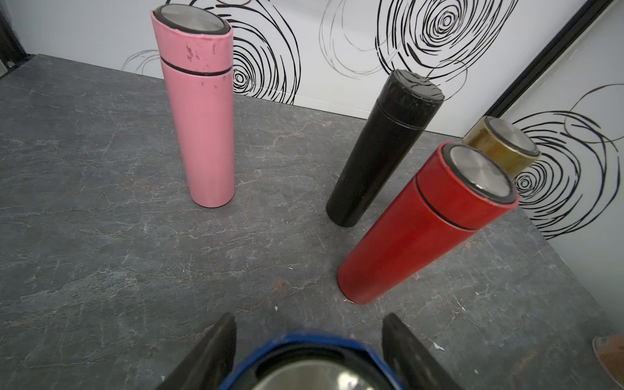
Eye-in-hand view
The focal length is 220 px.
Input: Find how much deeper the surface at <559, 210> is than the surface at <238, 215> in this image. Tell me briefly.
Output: Just about 7.9 inches.
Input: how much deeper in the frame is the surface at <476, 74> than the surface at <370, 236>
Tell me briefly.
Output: It's 14.3 inches deeper.
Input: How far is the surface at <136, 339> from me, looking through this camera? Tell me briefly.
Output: 8.8 inches, roughly.
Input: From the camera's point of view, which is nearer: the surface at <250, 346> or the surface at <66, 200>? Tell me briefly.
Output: The closer one is the surface at <250, 346>.
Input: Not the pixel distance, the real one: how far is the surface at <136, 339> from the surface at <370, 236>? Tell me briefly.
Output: I'd say 10.5 inches.
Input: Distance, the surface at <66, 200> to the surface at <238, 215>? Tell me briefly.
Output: Approximately 8.6 inches.
